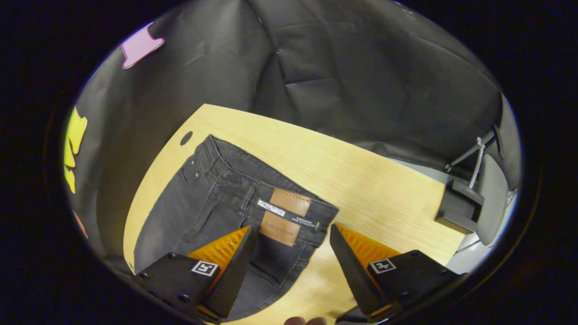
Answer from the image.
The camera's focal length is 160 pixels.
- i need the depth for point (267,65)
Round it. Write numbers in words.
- Twenty-five inches
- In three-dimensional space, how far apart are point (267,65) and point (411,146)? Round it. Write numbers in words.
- Forty-two inches
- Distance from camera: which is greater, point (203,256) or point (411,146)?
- Point (411,146)
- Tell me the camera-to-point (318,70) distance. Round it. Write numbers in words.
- Twenty-three inches
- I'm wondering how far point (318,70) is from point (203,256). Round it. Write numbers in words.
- Thirty-one inches
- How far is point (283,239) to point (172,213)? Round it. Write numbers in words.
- Ten inches
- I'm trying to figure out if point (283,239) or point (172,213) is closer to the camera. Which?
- Point (283,239)
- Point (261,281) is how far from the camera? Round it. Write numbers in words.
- Five inches
